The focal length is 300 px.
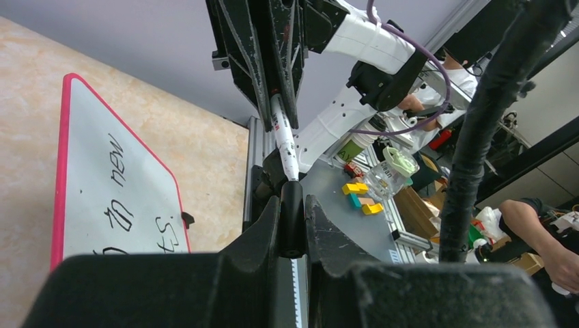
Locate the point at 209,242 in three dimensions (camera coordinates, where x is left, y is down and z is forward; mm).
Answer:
(161, 150, 559)

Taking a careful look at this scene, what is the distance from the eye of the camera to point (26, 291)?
36.9 centimetres

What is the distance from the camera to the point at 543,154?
3903 mm

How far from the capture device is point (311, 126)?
0.587 metres

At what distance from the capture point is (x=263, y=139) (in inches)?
34.66

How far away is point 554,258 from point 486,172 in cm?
394.4

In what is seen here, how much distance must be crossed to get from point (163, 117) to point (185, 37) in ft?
0.691

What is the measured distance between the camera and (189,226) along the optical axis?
56.0cm

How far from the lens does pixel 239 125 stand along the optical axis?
3.069 ft

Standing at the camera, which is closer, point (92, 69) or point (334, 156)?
point (92, 69)

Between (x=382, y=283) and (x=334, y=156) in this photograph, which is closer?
(x=382, y=283)

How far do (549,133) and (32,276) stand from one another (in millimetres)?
5211

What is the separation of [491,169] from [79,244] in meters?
4.847

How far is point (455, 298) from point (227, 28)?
0.220m

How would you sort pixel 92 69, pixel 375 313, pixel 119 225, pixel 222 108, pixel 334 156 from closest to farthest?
pixel 375 313 < pixel 119 225 < pixel 92 69 < pixel 222 108 < pixel 334 156

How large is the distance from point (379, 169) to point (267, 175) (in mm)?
504

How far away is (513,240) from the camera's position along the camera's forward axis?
0.923 m

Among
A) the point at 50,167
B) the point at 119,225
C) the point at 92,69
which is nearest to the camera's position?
the point at 119,225

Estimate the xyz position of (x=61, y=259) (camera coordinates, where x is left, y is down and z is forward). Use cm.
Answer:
(17.5, 7.1, 21.9)

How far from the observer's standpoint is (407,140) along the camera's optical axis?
1553 millimetres

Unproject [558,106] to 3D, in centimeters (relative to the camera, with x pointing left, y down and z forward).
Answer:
(-353.0, -77.2, 390.4)

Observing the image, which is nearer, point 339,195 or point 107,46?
point 107,46

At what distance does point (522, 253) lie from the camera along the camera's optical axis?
0.892 meters
